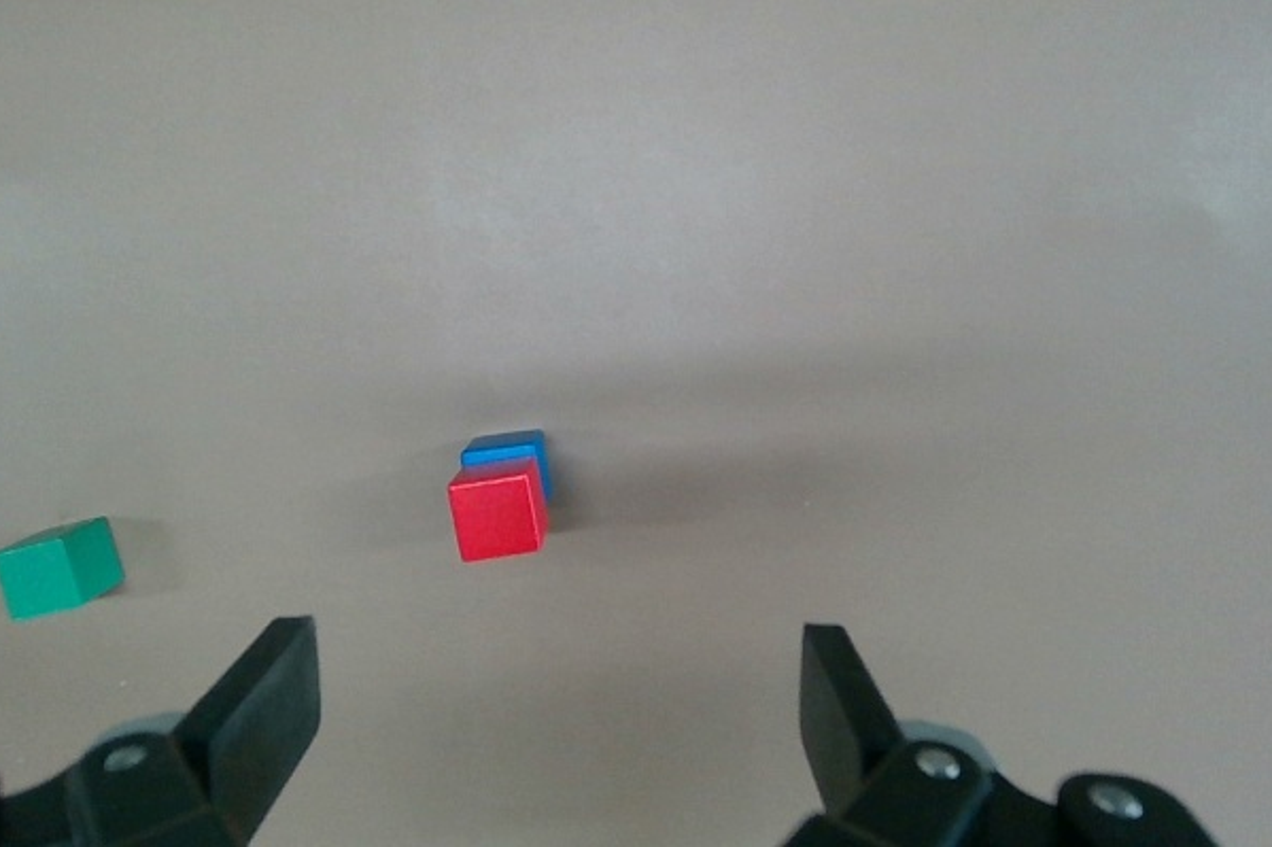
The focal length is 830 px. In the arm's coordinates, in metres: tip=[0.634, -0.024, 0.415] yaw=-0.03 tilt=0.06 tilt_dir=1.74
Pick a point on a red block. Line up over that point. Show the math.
Red block: pixel (500, 512)
Where the gripper would land: (608, 393)
Error right in the image ≈ -0.062 m
Error up in the image ≈ -0.060 m
Image right, in the arm's axes = (cos(yaw), sin(yaw)) = (cos(-0.03), sin(-0.03)) = (1.000, -0.030)
Image up, in the arm's axes = (-sin(yaw), cos(yaw)) = (0.030, 1.000)
Move = error right × image right + error up × image up = -0.062 × (1.000, -0.030) + (-0.060) × (0.030, 1.000) = (-0.064, -0.058) m
New position = tip + move = (0.634, -0.024) + (-0.064, -0.058) = (0.570, -0.082) m
Length of the move = √((-0.064)² + (-0.058)²) = 0.086 m
Lined up before moving (within 0.02 m)? 0.086 ≥ 0.02, so no
